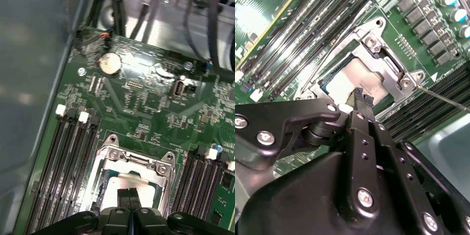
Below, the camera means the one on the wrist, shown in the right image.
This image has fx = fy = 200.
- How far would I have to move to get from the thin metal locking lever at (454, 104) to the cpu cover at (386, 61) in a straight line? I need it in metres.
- 0.057 metres
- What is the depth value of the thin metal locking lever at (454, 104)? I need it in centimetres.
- 13.3 centimetres
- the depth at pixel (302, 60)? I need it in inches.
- 6.2 inches
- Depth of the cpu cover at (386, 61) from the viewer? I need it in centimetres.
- 15.0 centimetres
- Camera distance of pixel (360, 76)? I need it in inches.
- 6.3 inches
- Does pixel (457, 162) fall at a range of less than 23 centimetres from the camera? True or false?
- true
